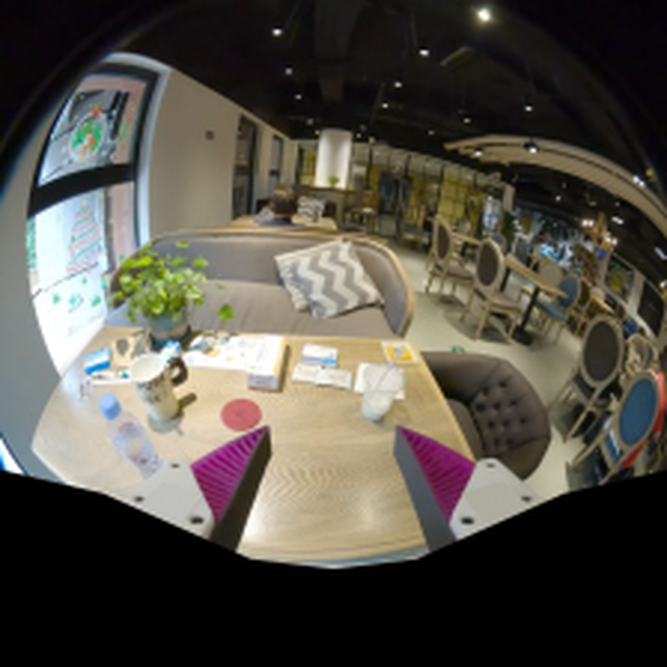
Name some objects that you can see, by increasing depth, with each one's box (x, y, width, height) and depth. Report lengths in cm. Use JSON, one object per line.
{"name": "white cup", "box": [128, 354, 60, 66], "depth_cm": 44.3}
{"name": "red round coaster", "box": [220, 399, 42, 33], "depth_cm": 51.9}
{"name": "green potted plant", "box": [110, 244, 122, 98], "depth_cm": 54.8}
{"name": "white box", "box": [247, 336, 39, 54], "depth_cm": 58.0}
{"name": "white paper sheet", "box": [292, 363, 59, 27], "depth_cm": 65.5}
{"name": "white box", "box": [301, 342, 35, 24], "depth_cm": 69.4}
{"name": "white paper sheet", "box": [185, 336, 77, 33], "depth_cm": 69.8}
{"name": "yellow card", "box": [381, 342, 36, 21], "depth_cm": 79.4}
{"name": "gray tufted armchair", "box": [423, 351, 128, 128], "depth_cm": 80.4}
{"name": "gray zigzag pillow", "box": [292, 241, 92, 78], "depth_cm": 138.2}
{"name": "gray zigzag pillow", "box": [274, 238, 68, 75], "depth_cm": 148.1}
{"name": "gray sofa", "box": [152, 229, 262, 110], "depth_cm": 155.1}
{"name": "gray zigzag pillow", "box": [298, 197, 27, 20], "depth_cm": 337.4}
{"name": "green potted plant", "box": [500, 211, 21, 36], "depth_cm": 480.0}

